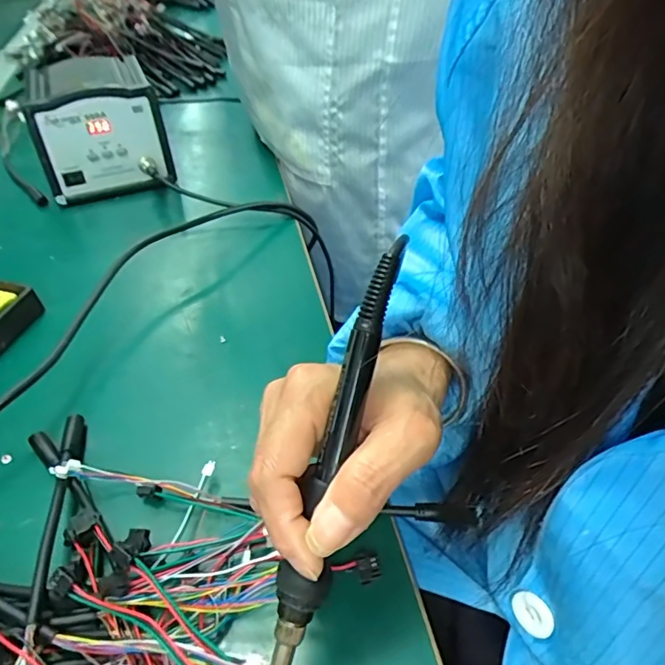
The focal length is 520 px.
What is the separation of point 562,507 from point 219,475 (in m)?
0.204

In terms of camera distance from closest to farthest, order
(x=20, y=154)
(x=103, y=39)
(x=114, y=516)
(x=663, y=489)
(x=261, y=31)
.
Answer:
(x=663, y=489)
(x=114, y=516)
(x=261, y=31)
(x=20, y=154)
(x=103, y=39)

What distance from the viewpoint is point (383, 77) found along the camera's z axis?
1.643ft

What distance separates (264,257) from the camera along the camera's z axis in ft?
1.700

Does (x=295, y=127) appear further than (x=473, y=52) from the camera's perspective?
Yes

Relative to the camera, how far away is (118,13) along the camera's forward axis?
2.984 feet

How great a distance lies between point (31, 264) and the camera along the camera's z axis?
1.624 ft

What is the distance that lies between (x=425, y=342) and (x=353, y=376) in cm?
8.8

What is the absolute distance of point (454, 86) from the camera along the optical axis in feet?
0.865

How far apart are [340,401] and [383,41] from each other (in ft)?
1.329

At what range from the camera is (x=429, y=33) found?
48.0 cm

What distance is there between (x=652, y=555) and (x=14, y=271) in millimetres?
530

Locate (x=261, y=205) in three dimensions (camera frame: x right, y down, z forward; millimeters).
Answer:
(-71, -127, 526)

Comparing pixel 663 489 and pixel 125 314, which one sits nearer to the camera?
pixel 663 489

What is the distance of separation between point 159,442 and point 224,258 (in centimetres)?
21.6

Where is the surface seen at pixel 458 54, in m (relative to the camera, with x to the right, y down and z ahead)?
(0.061, -0.135, 0.255)

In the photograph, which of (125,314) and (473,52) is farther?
(125,314)

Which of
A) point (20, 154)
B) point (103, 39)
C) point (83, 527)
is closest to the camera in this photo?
point (83, 527)

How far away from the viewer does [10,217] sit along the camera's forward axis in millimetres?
567

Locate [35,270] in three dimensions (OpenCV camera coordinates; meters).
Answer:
(-0.278, -0.058, 0.492)

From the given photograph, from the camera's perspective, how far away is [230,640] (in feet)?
0.839

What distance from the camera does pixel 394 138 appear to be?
54.2 centimetres

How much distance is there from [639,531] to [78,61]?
70.1 cm
